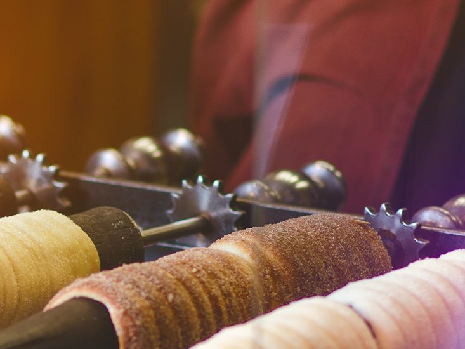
1. Quick one: is the spiked metal wheel at (206, 209) under 0.033m wide?
Nope
2. Tell me the distance from the viewpoint to the spiked metal wheel at (206, 209). In metres, please. A rough figure will do. Digits only.
1.5
